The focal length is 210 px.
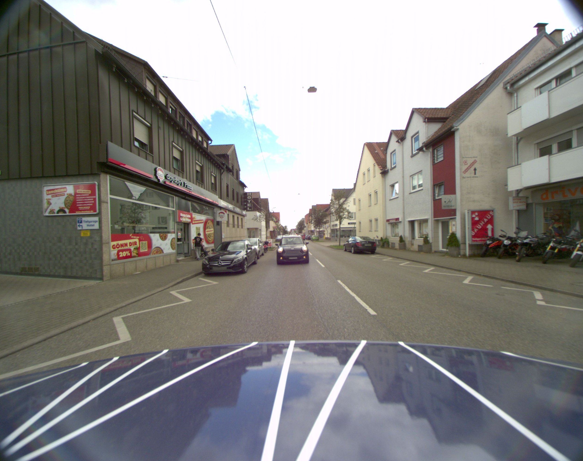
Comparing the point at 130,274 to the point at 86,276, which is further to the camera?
the point at 130,274

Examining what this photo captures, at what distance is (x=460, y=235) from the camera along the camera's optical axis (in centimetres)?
1173

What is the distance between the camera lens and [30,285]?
6872 mm

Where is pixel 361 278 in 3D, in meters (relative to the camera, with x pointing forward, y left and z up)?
(8.07, -2.70, -1.83)

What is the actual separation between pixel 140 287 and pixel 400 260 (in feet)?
44.4

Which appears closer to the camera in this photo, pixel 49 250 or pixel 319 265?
pixel 49 250

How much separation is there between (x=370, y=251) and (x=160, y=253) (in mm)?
13657

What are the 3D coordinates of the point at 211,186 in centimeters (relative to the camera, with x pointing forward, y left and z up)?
(1715, 647, 354)

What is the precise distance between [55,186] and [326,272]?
1042 cm

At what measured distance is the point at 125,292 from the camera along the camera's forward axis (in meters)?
6.47

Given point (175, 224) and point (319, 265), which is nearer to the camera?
point (319, 265)

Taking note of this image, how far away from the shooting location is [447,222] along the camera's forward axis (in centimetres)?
1345

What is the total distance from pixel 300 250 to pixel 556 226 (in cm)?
1254

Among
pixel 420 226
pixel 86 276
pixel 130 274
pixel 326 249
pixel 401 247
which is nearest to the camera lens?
pixel 86 276

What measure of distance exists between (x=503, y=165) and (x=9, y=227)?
22249 millimetres

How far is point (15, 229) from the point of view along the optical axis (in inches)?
297

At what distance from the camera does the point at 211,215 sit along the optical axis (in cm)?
1783

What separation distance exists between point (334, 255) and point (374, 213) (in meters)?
9.35

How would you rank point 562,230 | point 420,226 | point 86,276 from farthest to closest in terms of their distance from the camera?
1. point 420,226
2. point 562,230
3. point 86,276

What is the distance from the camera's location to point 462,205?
11636 mm

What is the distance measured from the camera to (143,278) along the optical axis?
830 centimetres

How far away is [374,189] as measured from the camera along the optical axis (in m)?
23.2

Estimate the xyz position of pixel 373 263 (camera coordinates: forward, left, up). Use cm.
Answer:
(1186, -463, -190)
